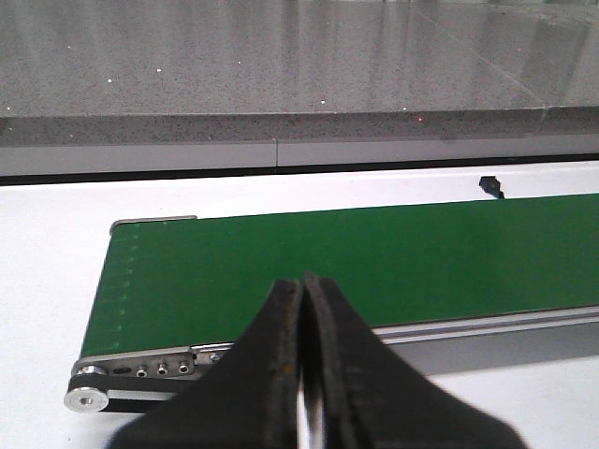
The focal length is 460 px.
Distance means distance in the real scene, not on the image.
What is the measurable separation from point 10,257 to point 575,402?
556 mm

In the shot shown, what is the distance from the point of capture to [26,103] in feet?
1.901

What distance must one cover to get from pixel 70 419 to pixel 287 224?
0.238 meters

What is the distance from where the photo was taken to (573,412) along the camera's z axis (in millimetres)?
374

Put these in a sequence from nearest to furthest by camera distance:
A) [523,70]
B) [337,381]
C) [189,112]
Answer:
1. [337,381]
2. [189,112]
3. [523,70]

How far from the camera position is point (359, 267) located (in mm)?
404

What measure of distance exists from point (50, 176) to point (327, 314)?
0.617m

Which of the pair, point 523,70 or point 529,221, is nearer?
point 529,221

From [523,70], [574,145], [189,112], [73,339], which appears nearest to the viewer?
[73,339]

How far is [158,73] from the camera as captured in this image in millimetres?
682

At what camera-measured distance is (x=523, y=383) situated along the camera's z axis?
395 millimetres

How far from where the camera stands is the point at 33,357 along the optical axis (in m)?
0.397

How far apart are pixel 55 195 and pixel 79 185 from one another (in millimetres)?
30

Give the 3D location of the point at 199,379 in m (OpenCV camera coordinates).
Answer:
(-0.016, 0.027, 0.072)

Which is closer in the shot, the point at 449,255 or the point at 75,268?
the point at 449,255

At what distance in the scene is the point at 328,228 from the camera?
17.61 inches

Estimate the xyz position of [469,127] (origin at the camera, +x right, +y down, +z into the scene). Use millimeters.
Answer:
(234, -106, 640)

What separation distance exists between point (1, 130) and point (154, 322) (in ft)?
1.227

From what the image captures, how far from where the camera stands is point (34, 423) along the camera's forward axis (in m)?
0.351

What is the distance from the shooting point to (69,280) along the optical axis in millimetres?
470

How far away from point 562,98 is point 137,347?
25.33 inches

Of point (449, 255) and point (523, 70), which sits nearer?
point (449, 255)

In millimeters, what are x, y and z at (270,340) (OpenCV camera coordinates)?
(-6, 25, 85)
